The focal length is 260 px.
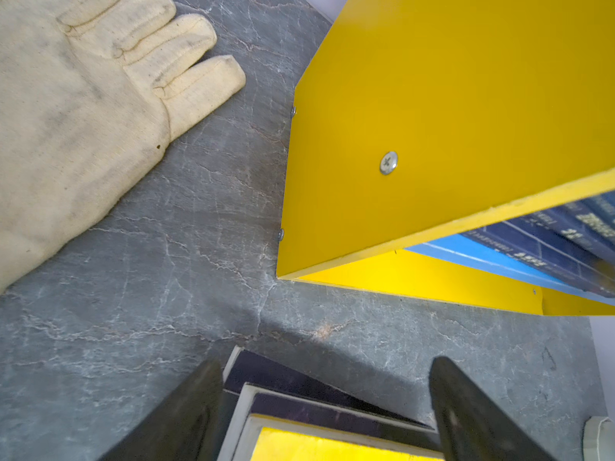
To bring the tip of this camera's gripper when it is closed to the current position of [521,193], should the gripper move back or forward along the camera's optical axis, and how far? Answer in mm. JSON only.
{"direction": "back", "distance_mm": 25}

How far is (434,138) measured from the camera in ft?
0.328

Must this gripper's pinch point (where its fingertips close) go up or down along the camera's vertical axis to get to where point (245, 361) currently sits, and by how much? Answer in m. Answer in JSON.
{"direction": "down", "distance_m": 0.034}

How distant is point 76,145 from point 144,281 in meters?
0.093

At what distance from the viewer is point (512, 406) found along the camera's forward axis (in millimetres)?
343

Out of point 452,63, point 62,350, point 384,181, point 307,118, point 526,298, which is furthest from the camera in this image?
point 526,298

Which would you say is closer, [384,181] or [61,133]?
[384,181]

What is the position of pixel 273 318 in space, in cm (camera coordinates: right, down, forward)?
(-2.8, 6.8, 21.9)

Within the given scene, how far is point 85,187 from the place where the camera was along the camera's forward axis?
172 mm

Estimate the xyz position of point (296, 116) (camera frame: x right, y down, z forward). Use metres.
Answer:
(-0.011, -0.111, 0.268)

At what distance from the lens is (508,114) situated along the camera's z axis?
0.076m

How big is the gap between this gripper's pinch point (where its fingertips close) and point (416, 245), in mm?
67

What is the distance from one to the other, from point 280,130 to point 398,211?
0.193 meters

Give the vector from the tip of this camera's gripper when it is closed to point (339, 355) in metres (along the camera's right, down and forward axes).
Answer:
(0.026, 0.058, 0.145)

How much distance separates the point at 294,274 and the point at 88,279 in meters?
0.132

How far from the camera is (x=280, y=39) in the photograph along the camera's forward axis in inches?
11.72

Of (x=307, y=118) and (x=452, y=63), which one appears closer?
(x=452, y=63)

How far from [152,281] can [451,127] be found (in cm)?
19.8

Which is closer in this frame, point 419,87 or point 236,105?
point 419,87

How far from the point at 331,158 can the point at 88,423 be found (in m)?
0.207

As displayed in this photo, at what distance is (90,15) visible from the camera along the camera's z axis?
0.198 metres

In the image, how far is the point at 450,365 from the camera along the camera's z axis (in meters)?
0.083

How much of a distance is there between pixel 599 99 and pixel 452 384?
80mm

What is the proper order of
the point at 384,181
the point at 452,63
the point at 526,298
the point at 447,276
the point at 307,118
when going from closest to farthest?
the point at 452,63
the point at 384,181
the point at 307,118
the point at 447,276
the point at 526,298

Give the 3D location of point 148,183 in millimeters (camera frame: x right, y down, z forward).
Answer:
(-118, -33, 199)

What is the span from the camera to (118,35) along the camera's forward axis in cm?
20.3

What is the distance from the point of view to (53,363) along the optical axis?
155 millimetres
